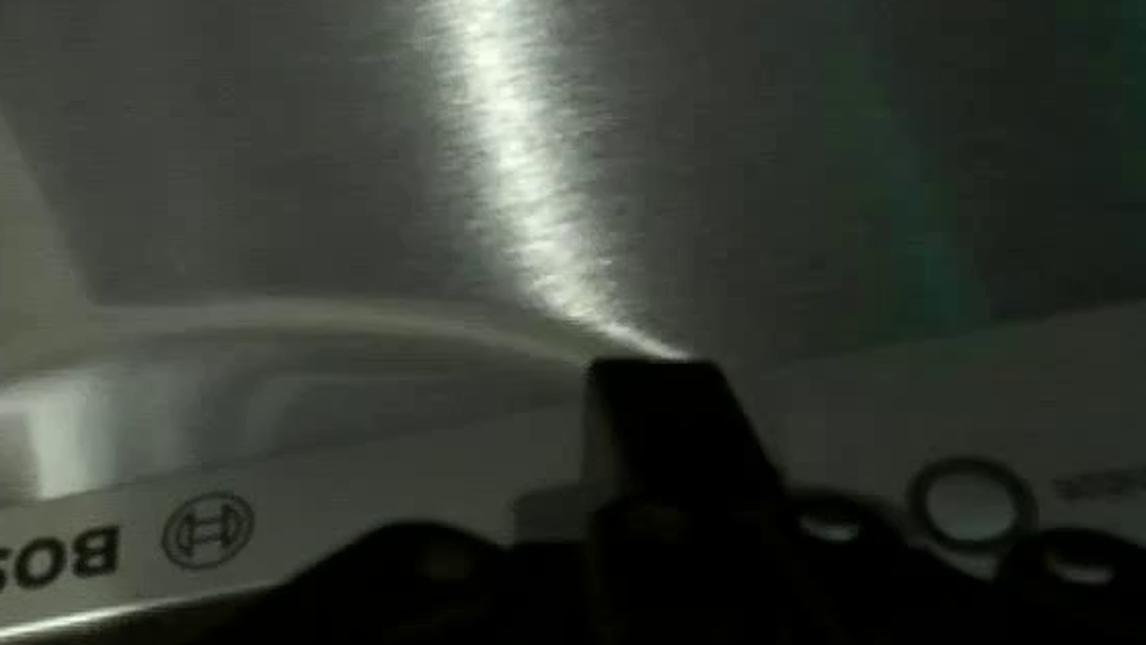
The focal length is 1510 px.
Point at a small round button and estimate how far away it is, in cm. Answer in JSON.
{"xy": [972, 500], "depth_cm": 16.8}
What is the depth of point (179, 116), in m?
0.290
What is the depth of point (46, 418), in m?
0.234
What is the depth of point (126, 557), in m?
0.185
